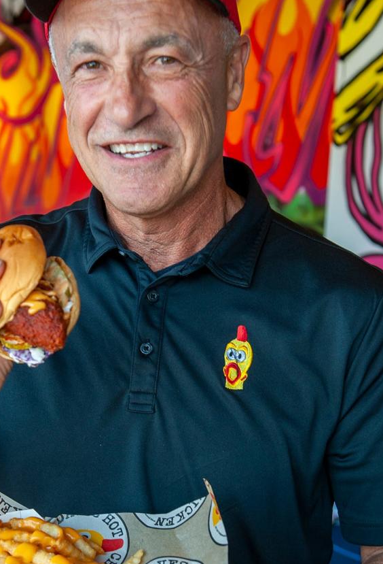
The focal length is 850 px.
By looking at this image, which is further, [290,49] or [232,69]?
[290,49]

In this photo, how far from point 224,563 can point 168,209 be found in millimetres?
646

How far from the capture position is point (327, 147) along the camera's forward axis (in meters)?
5.66

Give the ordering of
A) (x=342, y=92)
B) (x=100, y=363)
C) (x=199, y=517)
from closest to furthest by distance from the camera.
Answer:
(x=199, y=517) < (x=100, y=363) < (x=342, y=92)

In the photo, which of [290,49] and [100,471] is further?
[290,49]

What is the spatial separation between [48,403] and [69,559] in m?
0.34

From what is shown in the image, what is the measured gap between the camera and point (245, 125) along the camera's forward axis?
6.21 metres

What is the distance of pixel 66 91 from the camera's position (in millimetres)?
1577

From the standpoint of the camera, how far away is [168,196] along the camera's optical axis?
5.00 feet

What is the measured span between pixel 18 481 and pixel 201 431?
352 mm

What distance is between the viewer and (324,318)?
1.54m

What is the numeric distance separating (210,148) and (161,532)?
2.29ft

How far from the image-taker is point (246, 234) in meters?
1.63

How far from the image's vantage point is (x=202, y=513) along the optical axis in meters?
1.30

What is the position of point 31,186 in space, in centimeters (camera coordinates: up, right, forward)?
(93, -156, 828)

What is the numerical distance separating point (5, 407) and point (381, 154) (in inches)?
151

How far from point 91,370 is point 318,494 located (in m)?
0.47

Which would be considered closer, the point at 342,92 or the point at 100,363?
the point at 100,363

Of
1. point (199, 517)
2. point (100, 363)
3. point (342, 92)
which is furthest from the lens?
point (342, 92)

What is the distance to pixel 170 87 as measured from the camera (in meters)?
1.51

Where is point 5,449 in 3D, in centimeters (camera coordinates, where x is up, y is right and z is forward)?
(-31, -34, 153)

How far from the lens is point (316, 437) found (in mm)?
1480

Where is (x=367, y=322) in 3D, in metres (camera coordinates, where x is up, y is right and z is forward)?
(-0.07, 0.31, 1.52)
